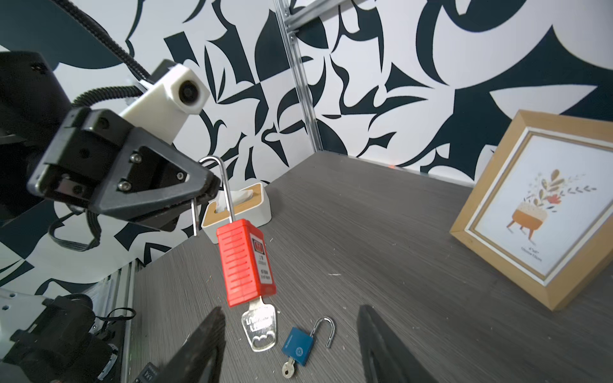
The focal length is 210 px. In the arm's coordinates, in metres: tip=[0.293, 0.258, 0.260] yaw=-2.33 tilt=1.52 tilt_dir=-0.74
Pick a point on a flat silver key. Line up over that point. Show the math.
Flat silver key: pixel (261, 327)
Where the gripper would land: below the picture
Error right in the picture: about -0.024 m
Error up in the picture: about 0.014 m
Picture right, in the arm's axes = (cos(yaw), sin(yaw)) = (cos(-2.33), sin(-2.33)) = (-0.688, -0.725)
Picture up, in the arm's axes = (-sin(yaw), cos(yaw)) = (0.725, -0.688)
Move = error right * picture right + error up * picture up = -0.024 * (-0.688, -0.725) + 0.014 * (0.725, -0.688) = (0.027, 0.008) m
Target = tip + move = (0.293, 0.258) + (0.027, 0.008) = (0.320, 0.266) m
Length of the move = sqrt(0.027^2 + 0.008^2) = 0.028 m
Lined up before moving (within 0.02 m)? 0.028 >= 0.02, so no
